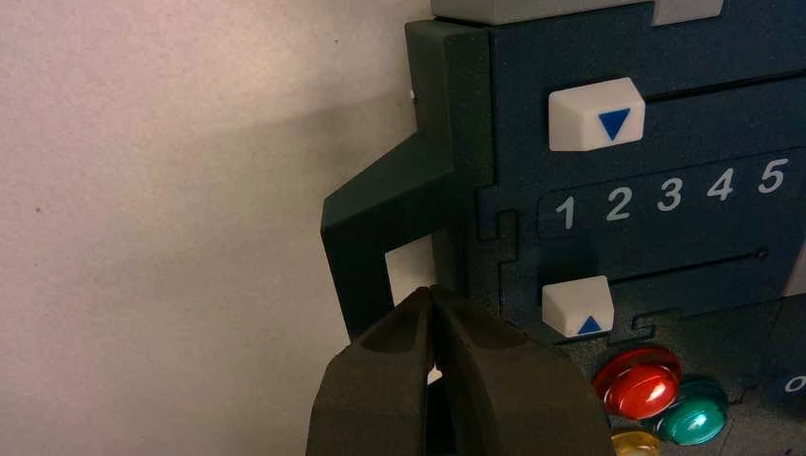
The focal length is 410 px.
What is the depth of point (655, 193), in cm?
11.8
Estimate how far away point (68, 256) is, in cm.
19.1
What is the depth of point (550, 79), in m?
0.100
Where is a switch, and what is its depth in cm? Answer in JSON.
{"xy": [597, 111], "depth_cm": 9.2}
